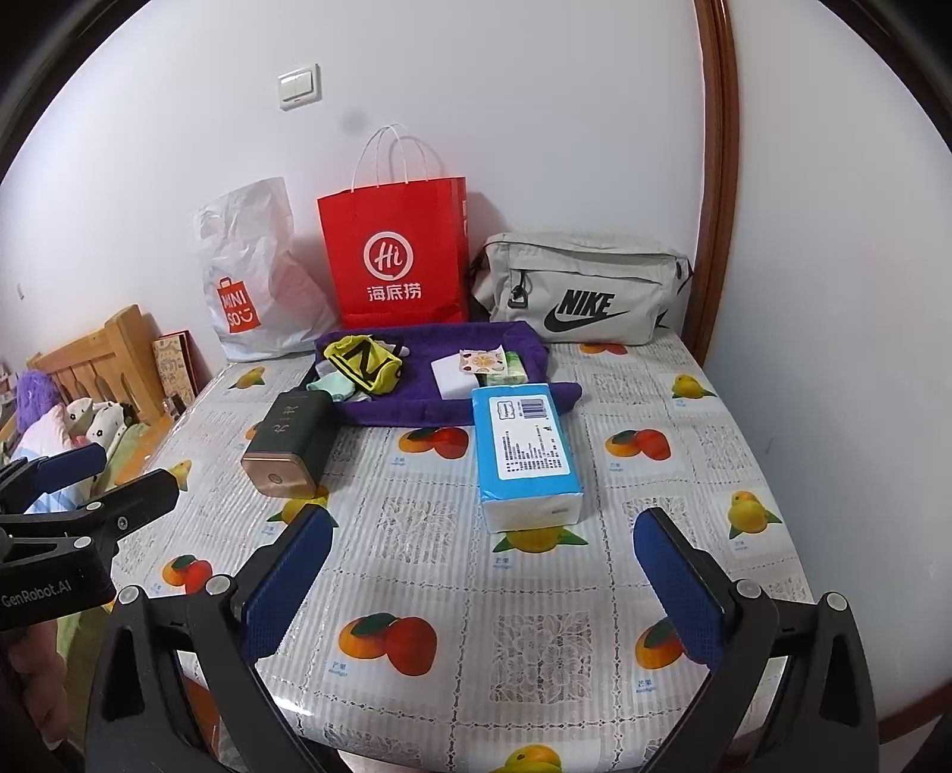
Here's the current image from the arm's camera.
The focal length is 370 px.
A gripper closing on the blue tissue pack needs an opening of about 8.7 cm.
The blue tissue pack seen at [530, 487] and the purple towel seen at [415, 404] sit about 19.0 cm from each other.
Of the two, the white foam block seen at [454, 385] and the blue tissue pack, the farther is the white foam block.
